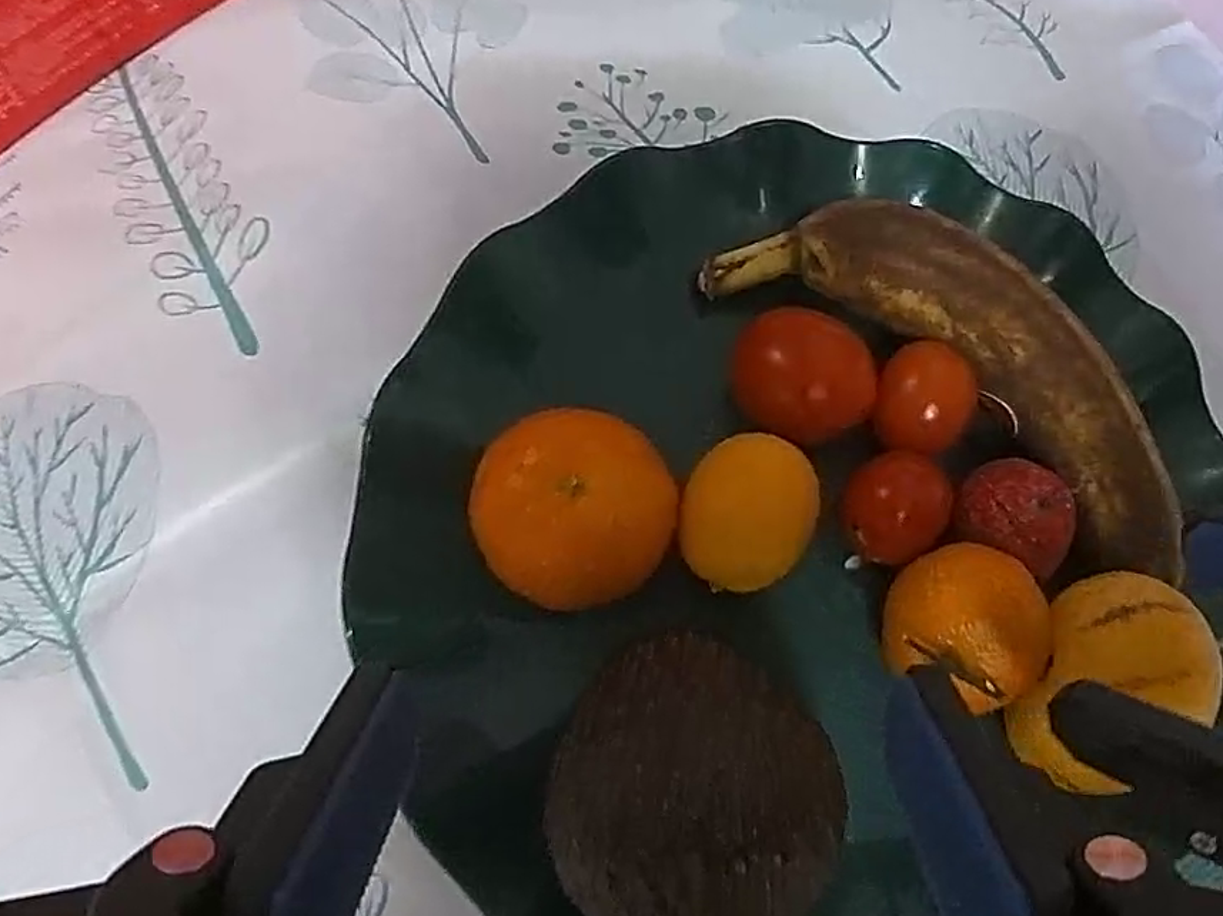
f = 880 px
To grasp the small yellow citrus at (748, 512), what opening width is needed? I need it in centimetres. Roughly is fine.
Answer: It's about 3 centimetres across.
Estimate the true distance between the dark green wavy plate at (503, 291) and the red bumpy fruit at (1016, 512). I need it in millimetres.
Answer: Straight line: 139 millimetres.
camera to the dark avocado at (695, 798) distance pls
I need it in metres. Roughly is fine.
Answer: About 0.15 metres.
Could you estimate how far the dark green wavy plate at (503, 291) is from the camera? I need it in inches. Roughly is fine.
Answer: Somewhere near 9 inches.
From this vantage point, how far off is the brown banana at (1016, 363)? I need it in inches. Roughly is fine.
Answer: Somewhere near 8 inches.
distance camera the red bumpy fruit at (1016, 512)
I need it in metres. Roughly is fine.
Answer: It's 0.20 metres away.
